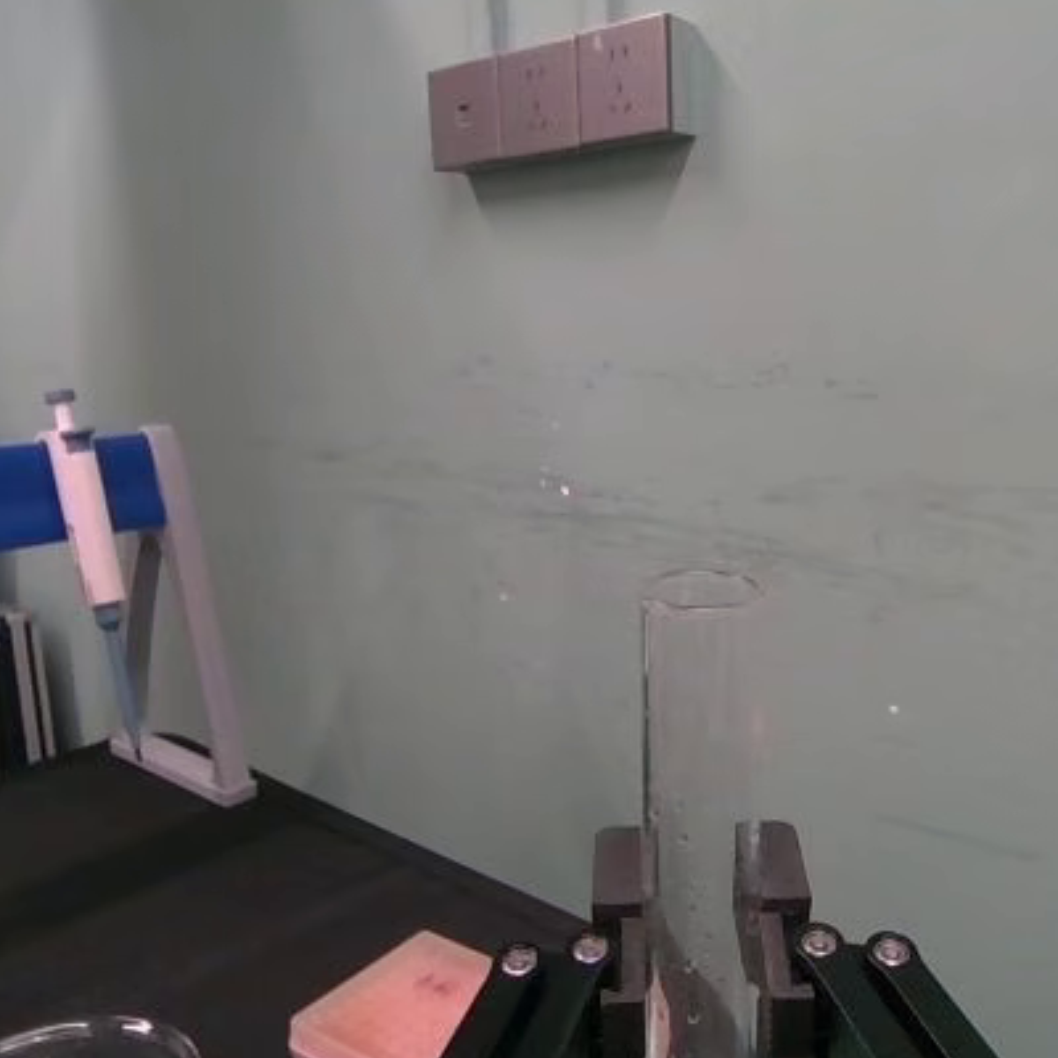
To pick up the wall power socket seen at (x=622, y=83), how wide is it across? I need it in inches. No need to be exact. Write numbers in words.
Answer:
four inches
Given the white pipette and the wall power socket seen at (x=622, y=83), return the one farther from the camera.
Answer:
the wall power socket
